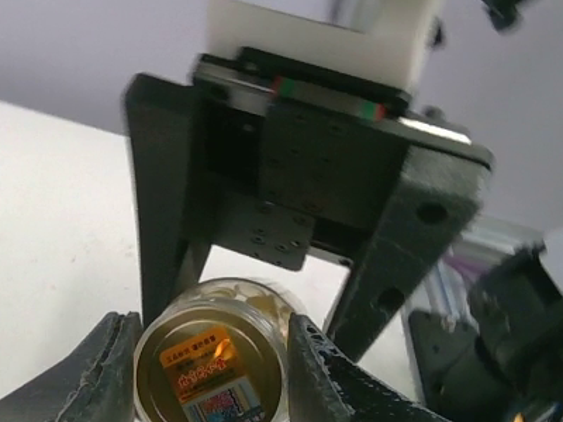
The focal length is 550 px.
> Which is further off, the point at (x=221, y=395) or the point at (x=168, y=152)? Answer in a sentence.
Looking at the point at (x=221, y=395) and the point at (x=168, y=152), the one further back is the point at (x=168, y=152).
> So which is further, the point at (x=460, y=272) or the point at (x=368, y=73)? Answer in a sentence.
Seen from the camera, of the point at (x=460, y=272) and the point at (x=368, y=73) the further one is the point at (x=460, y=272).
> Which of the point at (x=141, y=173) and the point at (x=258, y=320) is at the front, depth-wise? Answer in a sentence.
Looking at the point at (x=141, y=173) and the point at (x=258, y=320), what sits nearer the lens is the point at (x=258, y=320).
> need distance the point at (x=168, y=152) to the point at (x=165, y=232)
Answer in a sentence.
The distance of the point at (x=168, y=152) from the point at (x=165, y=232) is about 2.8 centimeters.
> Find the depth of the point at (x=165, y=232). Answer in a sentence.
The point at (x=165, y=232) lies at roughly 17.5 centimeters from the camera.
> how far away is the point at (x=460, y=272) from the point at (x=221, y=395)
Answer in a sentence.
The Euclidean distance from the point at (x=221, y=395) to the point at (x=460, y=272) measures 54.5 centimeters.
